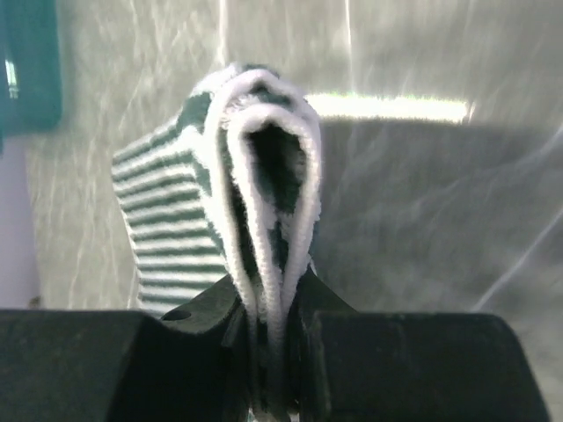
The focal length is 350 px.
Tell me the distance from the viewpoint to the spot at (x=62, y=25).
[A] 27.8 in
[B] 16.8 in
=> B
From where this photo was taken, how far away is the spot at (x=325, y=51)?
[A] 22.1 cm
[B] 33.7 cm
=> A
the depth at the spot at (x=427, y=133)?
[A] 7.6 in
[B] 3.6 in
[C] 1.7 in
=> A
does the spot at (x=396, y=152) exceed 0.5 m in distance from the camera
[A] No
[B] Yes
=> A
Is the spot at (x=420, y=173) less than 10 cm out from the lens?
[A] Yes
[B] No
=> B
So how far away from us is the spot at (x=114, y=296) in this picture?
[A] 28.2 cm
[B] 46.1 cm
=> B
